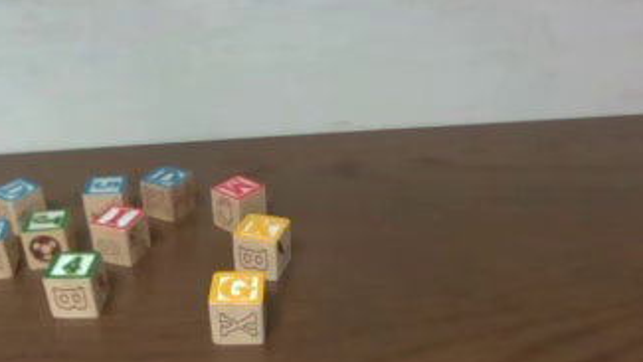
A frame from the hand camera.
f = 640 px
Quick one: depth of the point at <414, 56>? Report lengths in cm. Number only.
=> 61.4
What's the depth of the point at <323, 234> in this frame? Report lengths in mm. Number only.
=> 464
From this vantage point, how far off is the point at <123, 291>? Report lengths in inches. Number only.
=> 15.7
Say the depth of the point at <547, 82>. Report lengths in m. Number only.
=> 0.644
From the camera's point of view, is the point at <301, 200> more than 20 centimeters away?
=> yes
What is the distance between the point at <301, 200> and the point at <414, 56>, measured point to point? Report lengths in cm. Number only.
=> 19.2
